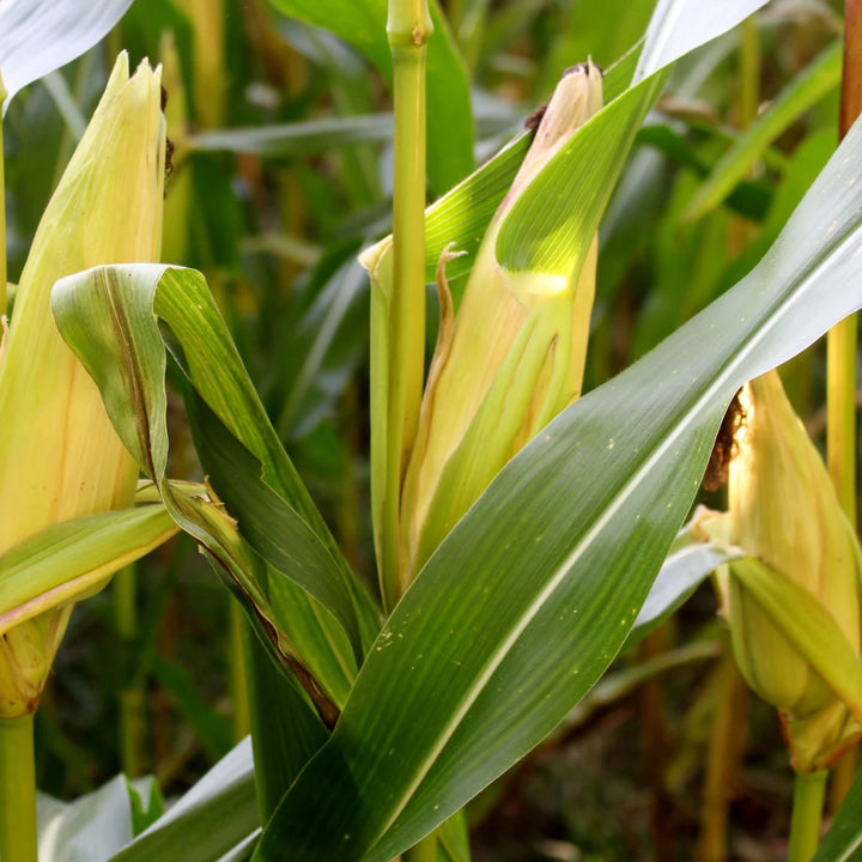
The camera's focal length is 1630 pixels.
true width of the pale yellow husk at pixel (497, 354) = 2.3 inches.
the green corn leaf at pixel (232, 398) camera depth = 24.8 inches.
